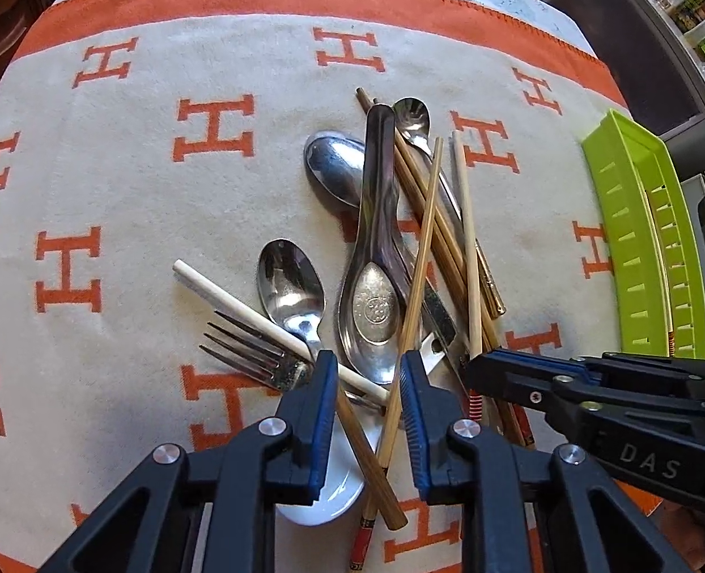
Tell me how far into the scene point (179, 90) sits, measured from the camera. Round it. Answer in a sentence. -> Seen from the camera, point (179, 90) lies at a depth of 0.17 m.
Please report the distance between the lens and point (408, 153). Round it. Answer in a sentence. -> Along the camera's viewing axis, point (408, 153) is 0.19 m out.
what depth is point (546, 185) at
Round it. Answer in a sentence. -> Point (546, 185) sits 0.22 m from the camera.
what is distance of point (457, 277) to the camera
Round it. Answer in a sentence. -> The z-distance from the camera to point (457, 277) is 0.18 m.
What depth does the camera see point (585, 143) at? Round it. Answer in a sentence. -> Point (585, 143) appears at a camera distance of 0.24 m.
